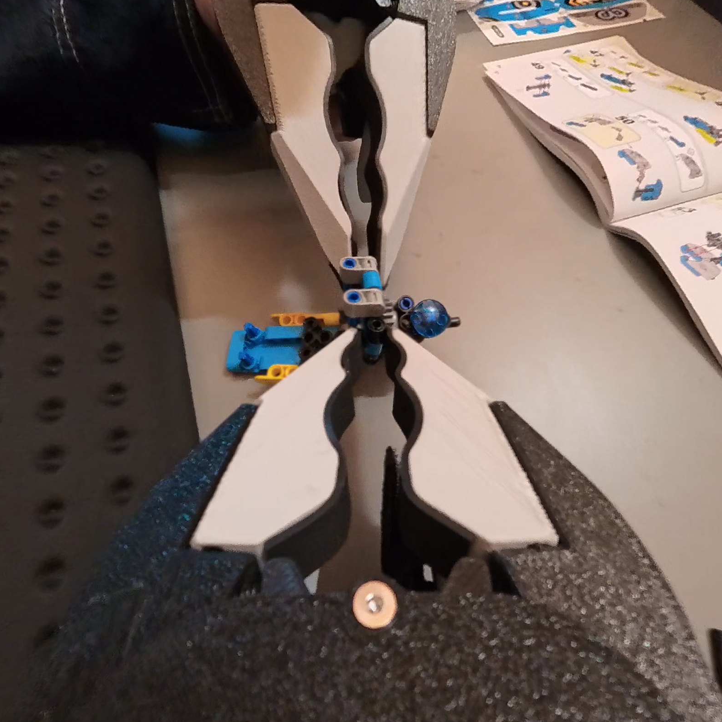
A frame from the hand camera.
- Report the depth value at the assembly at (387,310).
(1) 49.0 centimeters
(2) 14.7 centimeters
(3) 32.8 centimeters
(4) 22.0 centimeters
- 2
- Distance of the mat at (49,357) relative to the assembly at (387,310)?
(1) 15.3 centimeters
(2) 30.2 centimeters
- 1
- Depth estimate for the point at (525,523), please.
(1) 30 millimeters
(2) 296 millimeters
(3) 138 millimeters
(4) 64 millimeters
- 4
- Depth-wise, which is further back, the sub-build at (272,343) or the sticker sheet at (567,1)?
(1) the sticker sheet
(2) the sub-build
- 1
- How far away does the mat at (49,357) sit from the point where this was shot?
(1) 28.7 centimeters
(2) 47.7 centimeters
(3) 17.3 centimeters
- 3
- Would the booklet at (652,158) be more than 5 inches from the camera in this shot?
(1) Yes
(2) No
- 1
